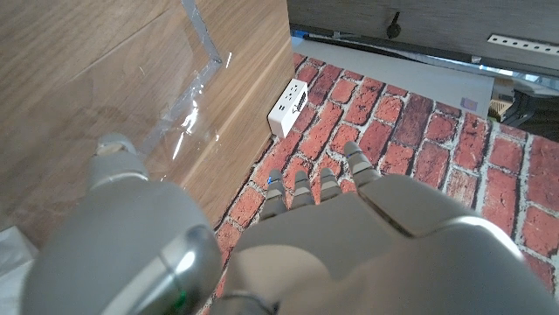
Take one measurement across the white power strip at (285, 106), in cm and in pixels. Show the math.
Real size ~ 7.3 cm
Endpoints: (277, 101), (299, 114)
Size in the image = sqrt((299 - 277)**2 + (114 - 101)**2) = 26 px
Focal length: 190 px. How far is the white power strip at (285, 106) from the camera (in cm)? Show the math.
Distance from the camera = focal length * real size / size in the image = 190 * 7.3 / 26 = 53.3 cm
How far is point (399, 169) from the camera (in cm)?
47.6
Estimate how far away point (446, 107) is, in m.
0.53
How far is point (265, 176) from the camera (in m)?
0.53
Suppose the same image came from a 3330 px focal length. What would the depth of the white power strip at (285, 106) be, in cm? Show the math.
Distance from the camera = focal length * real size / size in the image = 3330 * 7.3 / 26 = 935.0 cm
